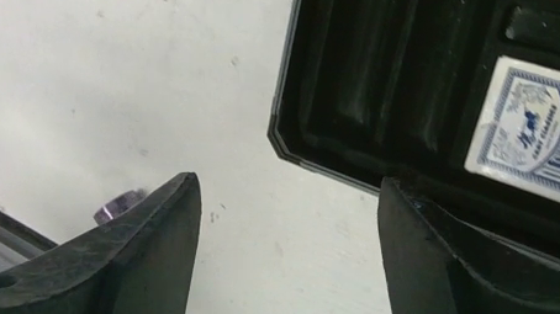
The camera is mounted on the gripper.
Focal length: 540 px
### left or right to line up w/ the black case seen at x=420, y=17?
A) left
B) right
B

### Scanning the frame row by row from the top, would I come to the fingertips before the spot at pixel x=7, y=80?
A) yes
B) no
B

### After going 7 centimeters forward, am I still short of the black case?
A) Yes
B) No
A

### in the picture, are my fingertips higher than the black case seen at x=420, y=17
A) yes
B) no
B

